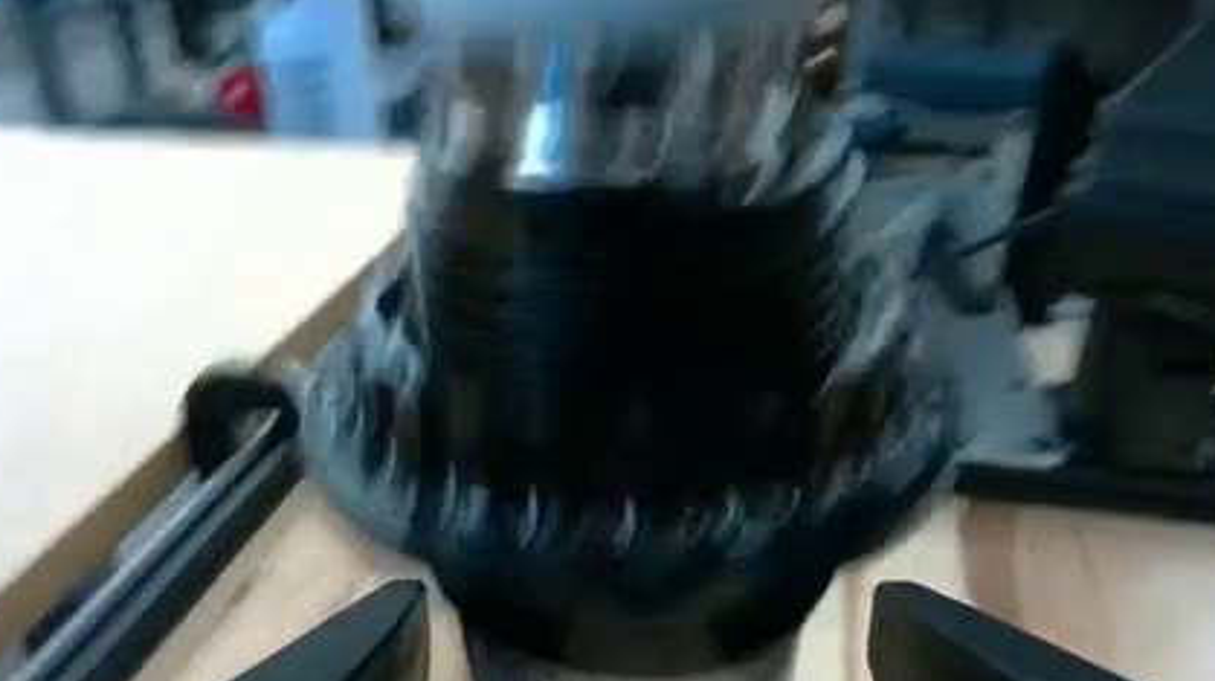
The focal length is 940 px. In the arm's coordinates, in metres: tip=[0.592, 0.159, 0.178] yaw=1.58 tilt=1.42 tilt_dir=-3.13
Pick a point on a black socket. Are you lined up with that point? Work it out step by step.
Black socket: at (619, 421)
Spot straight below the gripper: below the picture
Gap right in the picture ≈ -0.005 m
Gap up in the picture ≈ -0.023 m, after correcting for the viewing angle (in raw pixels, the point is above the landing spot)
Picture right, in the arm's axes = (cos(yaw), sin(yaw)) = (cos(1.58), sin(1.58)) = (-0.009, 1.000)
Picture up, in the arm's axes = (-sin(yaw), cos(yaw)) = (-1.000, -0.009)
Move = gap right × picture right + gap up × picture up = -0.005 × (-0.009, 1.000) + (-0.023) × (-1.000, -0.009) = (0.023, -0.005) m
Goal = tip + move = (0.592, 0.159) + (0.023, -0.005) = (0.615, 0.154) m
Distance to move = √(0.023² + (-0.005)²) = 0.024 m
Lined up (within 0.02 m)? 0.024 ≥ 0.02, so no
